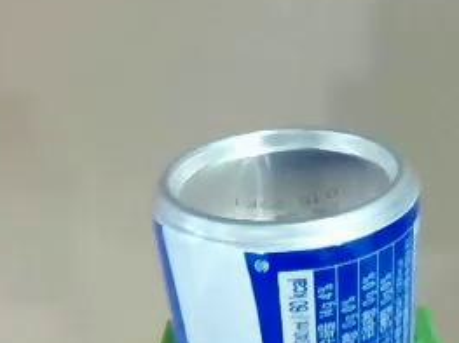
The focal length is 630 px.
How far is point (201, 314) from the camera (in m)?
0.102
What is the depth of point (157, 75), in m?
0.340
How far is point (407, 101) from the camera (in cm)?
32.7
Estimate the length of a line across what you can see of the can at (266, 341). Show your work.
Real size ≈ 4.2 cm
Endpoints: (177, 341), (411, 341)
Apparent size = 411 - 177 = 234 px
